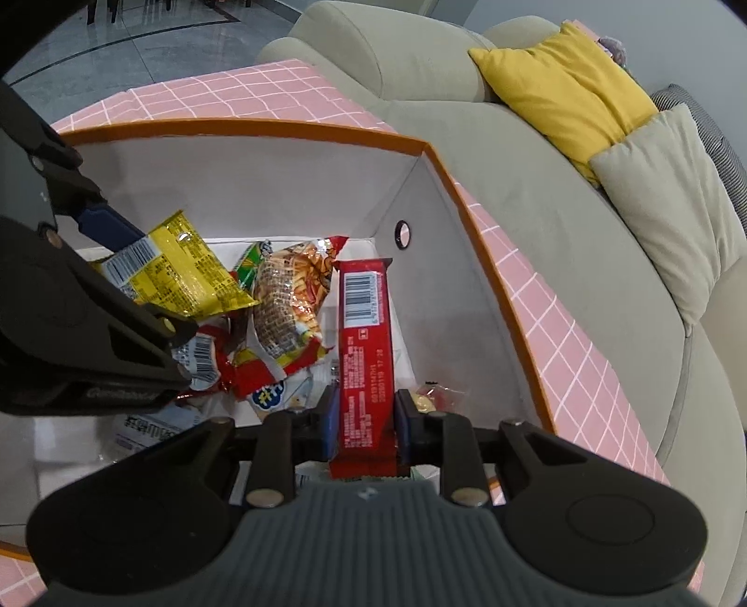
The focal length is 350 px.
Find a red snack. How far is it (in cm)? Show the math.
Location: (367, 361)
Edge pixels: (340, 368), (393, 367)
Size in the image = sqrt((393 - 340)**2 + (368 - 367)**2) = 53 px
True size ~ 2.2 cm
Distance from the camera = focal length * true size / size in the image = 350 * 2.2 / 53 = 14.5 cm
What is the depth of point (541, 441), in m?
0.077
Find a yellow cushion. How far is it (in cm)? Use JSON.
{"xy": [564, 85], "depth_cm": 56.9}
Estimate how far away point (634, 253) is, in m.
0.523
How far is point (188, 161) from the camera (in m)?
0.178
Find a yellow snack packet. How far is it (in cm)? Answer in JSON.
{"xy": [169, 268], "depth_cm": 15.6}
